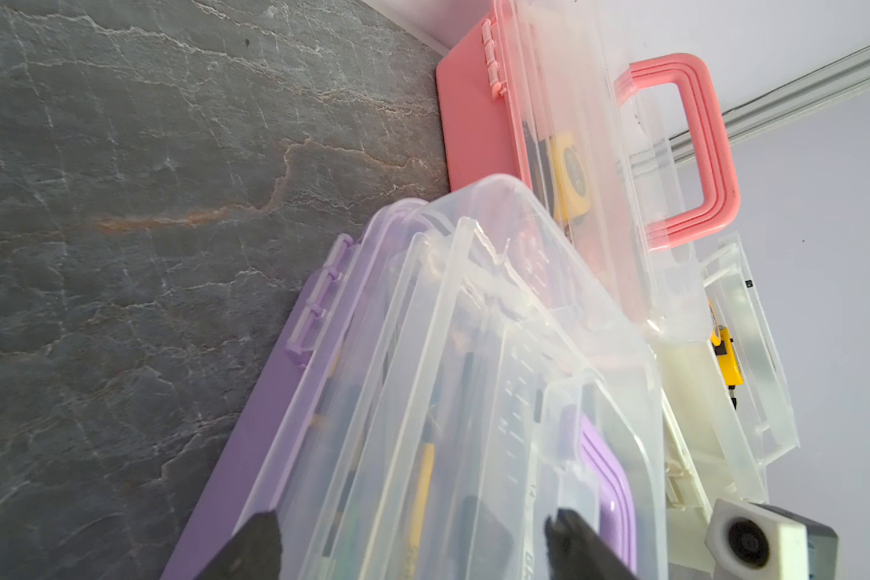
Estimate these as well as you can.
Horizontally, the lid seen at (x=595, y=158) is offset from the gripper to the right.
The up/down move of the end effector in its own frame that lines it up with the lid seen at (x=595, y=158) is 51 millimetres up.
